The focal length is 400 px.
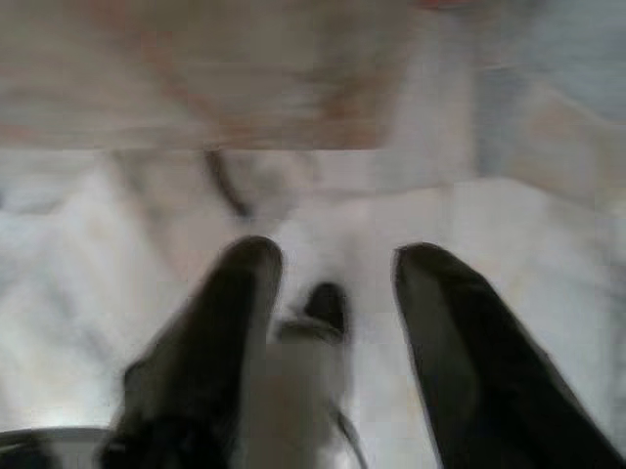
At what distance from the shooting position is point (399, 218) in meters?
0.629

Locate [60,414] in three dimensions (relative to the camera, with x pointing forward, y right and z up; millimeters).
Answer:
(689, -440, -321)

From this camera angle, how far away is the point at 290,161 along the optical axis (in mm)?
647

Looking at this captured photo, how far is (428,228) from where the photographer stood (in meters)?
0.624

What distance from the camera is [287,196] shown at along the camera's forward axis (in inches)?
25.49

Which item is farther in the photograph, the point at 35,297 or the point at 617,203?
the point at 35,297

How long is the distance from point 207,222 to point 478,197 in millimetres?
440

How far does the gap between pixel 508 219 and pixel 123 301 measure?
2.125 ft

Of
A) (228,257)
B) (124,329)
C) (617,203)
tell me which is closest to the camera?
(228,257)

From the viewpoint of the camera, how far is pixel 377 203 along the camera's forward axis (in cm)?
63.3

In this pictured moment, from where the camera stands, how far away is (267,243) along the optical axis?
0.102 metres

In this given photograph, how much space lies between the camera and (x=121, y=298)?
67.5cm

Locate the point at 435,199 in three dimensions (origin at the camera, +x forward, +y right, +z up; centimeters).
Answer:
(62.4, 19.7, 5.0)

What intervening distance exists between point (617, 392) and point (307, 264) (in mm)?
512

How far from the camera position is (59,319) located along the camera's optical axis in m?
0.689

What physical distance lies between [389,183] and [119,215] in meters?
0.463

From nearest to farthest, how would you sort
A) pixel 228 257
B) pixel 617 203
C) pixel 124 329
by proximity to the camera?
pixel 228 257 → pixel 617 203 → pixel 124 329

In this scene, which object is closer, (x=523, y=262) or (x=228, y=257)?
(x=228, y=257)

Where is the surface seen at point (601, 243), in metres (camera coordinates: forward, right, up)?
(0.602, 0.445, -0.019)

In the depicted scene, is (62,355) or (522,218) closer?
(522,218)

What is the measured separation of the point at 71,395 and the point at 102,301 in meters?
0.174

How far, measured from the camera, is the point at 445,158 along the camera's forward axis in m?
0.623

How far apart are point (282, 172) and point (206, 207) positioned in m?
0.139
